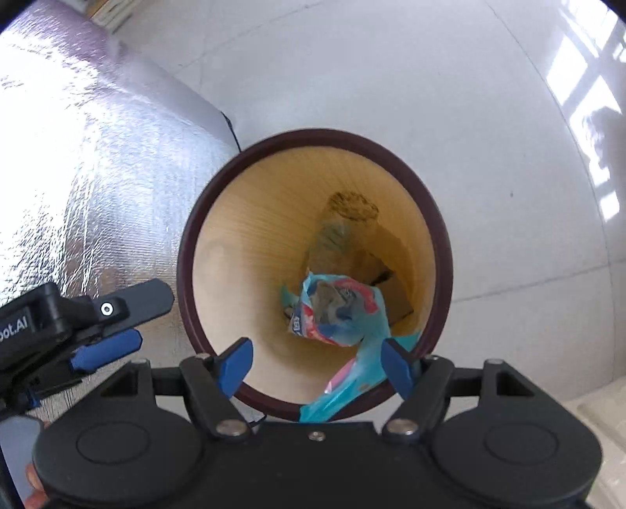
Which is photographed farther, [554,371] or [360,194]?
[554,371]

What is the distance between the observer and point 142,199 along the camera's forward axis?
0.286m

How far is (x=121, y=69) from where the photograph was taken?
0.248 metres

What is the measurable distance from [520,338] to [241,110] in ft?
2.339

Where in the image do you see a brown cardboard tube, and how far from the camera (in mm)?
(349, 213), 327 mm

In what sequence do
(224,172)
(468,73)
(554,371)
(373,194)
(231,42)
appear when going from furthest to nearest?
(231,42) > (468,73) > (554,371) > (373,194) > (224,172)

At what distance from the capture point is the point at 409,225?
26.1 cm

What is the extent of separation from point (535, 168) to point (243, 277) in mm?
504

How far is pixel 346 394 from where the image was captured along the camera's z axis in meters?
0.212

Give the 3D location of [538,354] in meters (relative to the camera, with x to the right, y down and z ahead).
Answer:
(0.362, 0.136, 0.372)

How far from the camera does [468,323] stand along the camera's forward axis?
41.5 cm

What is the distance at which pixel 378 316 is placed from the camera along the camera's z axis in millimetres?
264

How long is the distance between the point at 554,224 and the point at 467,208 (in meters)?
0.167

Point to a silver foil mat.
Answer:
(78, 156)

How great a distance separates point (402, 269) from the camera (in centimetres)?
31.3

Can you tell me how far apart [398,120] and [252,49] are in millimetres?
448

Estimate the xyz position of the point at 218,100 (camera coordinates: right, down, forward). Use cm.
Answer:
(-24.8, -42.2, 59.2)

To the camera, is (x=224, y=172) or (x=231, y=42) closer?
(x=224, y=172)

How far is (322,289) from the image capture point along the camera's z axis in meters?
0.270

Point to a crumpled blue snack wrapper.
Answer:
(338, 313)
